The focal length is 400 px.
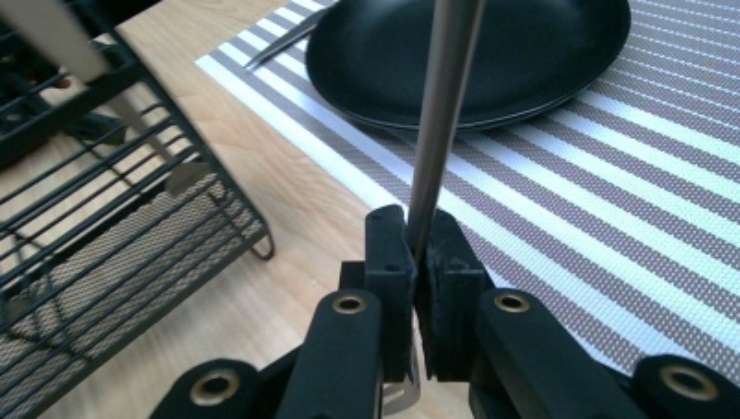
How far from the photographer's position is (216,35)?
394mm

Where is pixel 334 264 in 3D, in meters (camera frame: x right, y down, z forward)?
(-0.019, 0.030, 0.215)

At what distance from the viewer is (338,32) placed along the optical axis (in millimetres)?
308

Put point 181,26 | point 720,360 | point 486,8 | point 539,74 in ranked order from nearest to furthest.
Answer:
point 720,360 → point 539,74 → point 486,8 → point 181,26

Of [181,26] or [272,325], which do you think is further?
[181,26]

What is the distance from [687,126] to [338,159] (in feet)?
0.652

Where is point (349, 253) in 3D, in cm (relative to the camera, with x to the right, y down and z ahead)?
(-1.1, 2.4, 21.7)

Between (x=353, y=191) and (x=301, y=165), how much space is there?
0.045 metres

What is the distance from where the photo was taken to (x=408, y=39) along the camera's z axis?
30.1 cm

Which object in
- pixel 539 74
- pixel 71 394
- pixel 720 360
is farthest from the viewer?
pixel 539 74

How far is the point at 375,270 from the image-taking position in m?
0.076

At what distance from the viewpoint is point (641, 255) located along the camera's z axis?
0.182 meters

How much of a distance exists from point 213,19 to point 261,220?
1.038 feet

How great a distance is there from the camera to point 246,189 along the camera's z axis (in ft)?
0.861

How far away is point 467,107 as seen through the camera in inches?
9.46

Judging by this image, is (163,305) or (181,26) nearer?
(163,305)

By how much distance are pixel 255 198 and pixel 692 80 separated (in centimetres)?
27.3

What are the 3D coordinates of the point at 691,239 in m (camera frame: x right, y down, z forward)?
(0.147, 0.014, 0.181)

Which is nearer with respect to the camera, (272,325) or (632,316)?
(632,316)

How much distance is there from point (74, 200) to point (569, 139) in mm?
341

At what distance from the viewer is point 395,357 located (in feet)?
0.261

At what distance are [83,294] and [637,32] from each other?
381 millimetres

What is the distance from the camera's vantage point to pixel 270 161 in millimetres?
273
